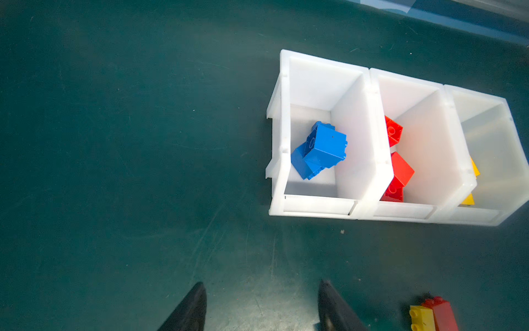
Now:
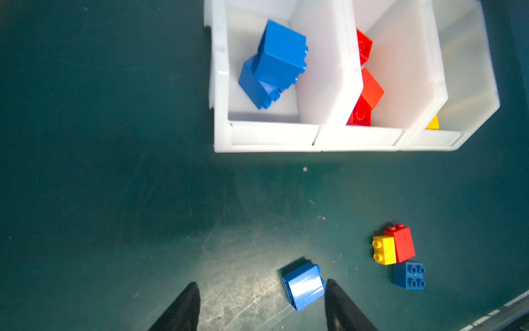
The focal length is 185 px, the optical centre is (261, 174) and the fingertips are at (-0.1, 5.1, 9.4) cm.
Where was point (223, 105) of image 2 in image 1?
[282, 184]
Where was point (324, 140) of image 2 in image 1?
[359, 211]
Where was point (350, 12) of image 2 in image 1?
[381, 118]
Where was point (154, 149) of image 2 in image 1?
[225, 207]
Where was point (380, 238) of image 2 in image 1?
[417, 308]
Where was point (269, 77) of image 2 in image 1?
[315, 160]
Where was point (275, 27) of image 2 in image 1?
[323, 128]
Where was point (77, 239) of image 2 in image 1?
[166, 273]
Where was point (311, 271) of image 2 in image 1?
out of view
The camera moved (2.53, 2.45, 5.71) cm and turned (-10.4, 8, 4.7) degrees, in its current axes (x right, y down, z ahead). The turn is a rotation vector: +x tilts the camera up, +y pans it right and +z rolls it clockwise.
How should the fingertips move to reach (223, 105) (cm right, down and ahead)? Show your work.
Same point in image 1: (282, 184)
Lens distortion: small, but non-square pixels can throw off triangulation
Depth ≈ 14.4 cm
Right of the camera ≈ -3.0 cm
Down from the camera ≈ -5.0 cm
From the fingertips = (right, down, depth) - fingertips = (-3.0, -5.0, 14.4) - (-0.1, 5.1, 9.4) = (-2.9, -10.1, 5.0) cm
If I closed now, would that point be between the fingertips? no
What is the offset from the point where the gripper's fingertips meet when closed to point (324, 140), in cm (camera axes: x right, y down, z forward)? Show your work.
Same point in image 1: (359, 211)
Lens distortion: small, but non-square pixels can throw off triangulation
Depth ≈ 19.7 cm
Right of the camera ≈ 6.7 cm
Down from the camera ≈ -3.4 cm
From the fingertips = (right, down, depth) - fingertips = (6.7, -3.4, 19.7) - (-0.1, 5.1, 9.4) = (6.8, -8.5, 10.3) cm
If I closed now, would that point be between the fingertips? no
